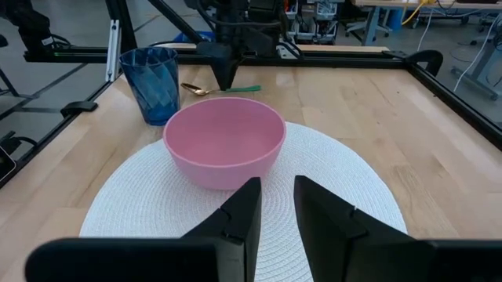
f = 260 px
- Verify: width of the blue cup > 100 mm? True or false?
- false
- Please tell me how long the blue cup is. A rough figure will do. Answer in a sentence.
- It comes to about 132 mm.
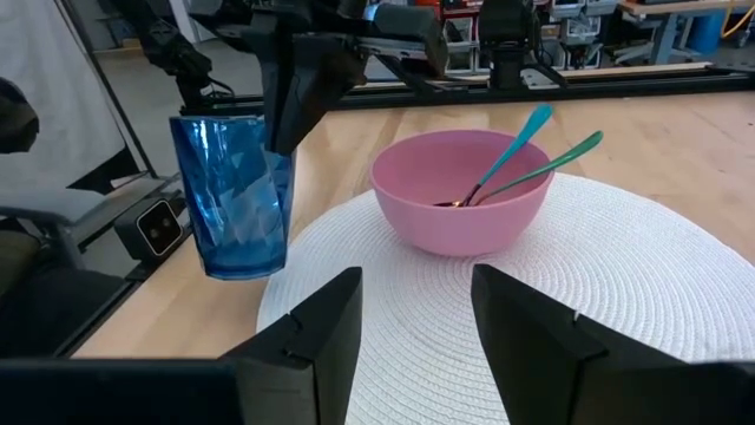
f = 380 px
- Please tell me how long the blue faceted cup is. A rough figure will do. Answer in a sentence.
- It comes to about 113 mm.
